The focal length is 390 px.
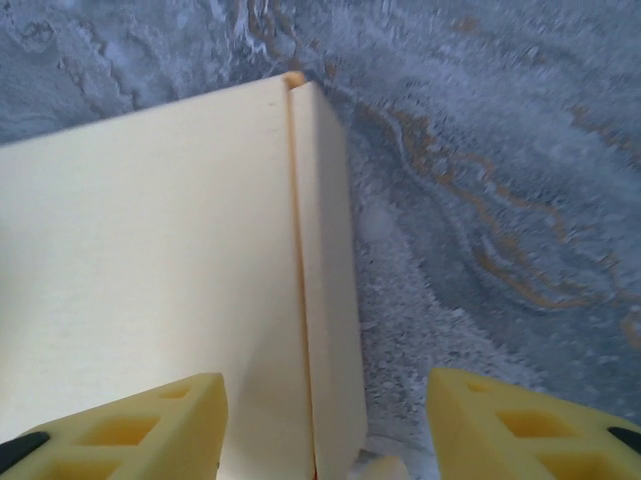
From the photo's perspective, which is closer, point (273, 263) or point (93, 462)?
point (93, 462)

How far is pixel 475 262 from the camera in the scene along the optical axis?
0.410ft

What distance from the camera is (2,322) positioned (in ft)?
0.432

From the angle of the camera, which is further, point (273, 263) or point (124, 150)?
point (124, 150)

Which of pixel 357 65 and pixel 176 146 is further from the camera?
pixel 357 65

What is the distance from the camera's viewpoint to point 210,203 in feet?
0.352

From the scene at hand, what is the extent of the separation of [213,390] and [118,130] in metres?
0.086

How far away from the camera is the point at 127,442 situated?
0.240 feet

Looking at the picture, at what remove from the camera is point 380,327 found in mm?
132

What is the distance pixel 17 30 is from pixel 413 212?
22.1cm

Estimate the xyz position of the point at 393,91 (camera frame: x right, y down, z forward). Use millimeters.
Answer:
(25, -53, 138)

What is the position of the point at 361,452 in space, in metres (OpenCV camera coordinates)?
(0.013, 0.071, 0.130)

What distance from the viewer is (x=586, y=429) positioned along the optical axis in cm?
6.3

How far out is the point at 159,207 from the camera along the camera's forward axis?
0.113 meters

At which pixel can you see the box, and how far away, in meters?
[150,250], 0.113 meters

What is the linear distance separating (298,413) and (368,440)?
0.048 metres

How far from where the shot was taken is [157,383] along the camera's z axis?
0.357ft

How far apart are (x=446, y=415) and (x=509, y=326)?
0.169 ft
